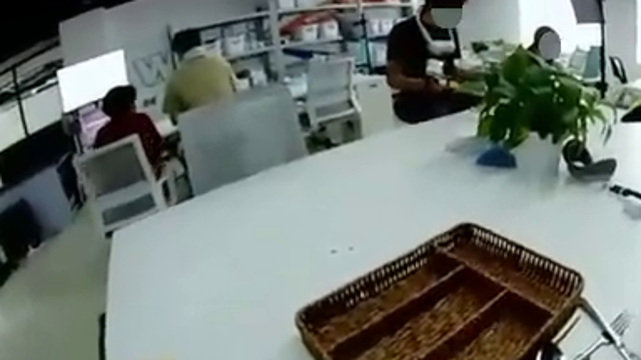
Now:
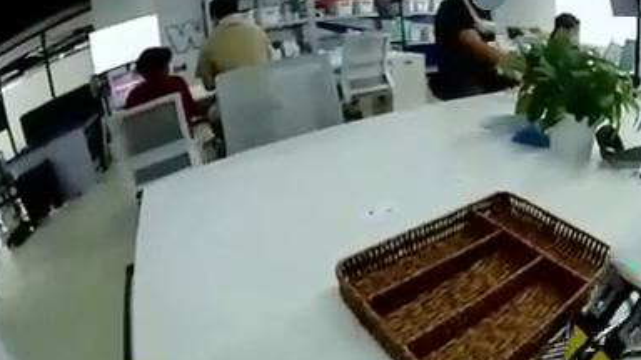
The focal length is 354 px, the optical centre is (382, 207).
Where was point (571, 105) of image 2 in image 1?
[534, 123]
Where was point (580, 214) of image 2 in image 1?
[546, 239]
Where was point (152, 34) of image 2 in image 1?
[119, 69]
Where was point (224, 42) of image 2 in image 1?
[189, 76]
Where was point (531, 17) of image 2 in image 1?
[495, 30]
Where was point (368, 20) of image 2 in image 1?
[333, 44]
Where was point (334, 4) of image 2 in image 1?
[299, 29]
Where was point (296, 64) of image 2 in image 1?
[257, 96]
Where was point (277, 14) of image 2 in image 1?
[243, 43]
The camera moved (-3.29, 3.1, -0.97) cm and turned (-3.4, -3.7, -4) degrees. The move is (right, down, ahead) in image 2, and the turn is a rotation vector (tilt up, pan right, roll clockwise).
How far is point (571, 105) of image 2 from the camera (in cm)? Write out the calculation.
In image 1: (534, 123)
Lens distortion: too large to triangulate
Estimated depth: about 77.4 cm
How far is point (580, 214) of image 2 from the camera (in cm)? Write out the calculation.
In image 1: (546, 239)
Lens distortion: too large to triangulate
Estimated depth: about 60.9 cm
